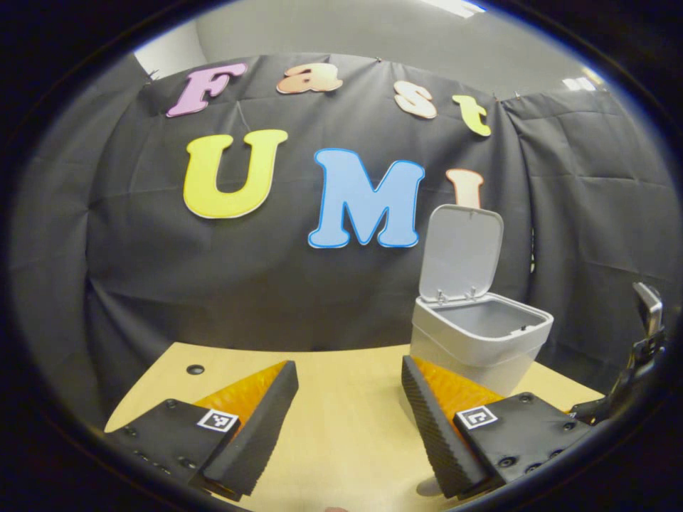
> Guess how far the spot at (212,368) is from the lens. Round it. Reply in plain English.
The depth of the spot at (212,368) is 50 cm.
> Guess how far the spot at (230,349) is from the lens. Round it. Reply in plain English.
The depth of the spot at (230,349) is 61 cm.
> Guess how far the spot at (167,358) is from the lens. Round it. Reply in plain English.
The depth of the spot at (167,358) is 48 cm.
> Guess how far the spot at (359,134) is from the lens. Round it. Reply in plain English.
The depth of the spot at (359,134) is 59 cm.
> Guess how far the spot at (367,429) is from the lens. Round it. Reply in plain English.
The depth of the spot at (367,429) is 34 cm.
> Guess how far the spot at (267,195) is from the lens. Round it. Reply in plain English.
The depth of the spot at (267,195) is 57 cm.
> please estimate depth for the spot at (363,348)
Round it. Reply in plain English.
The spot at (363,348) sits 71 cm from the camera.
